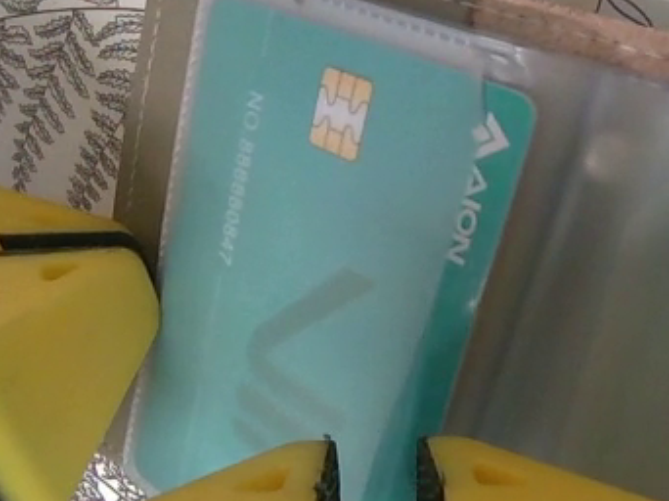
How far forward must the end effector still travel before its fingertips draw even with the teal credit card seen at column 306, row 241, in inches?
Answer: Roughly 1.0 inches
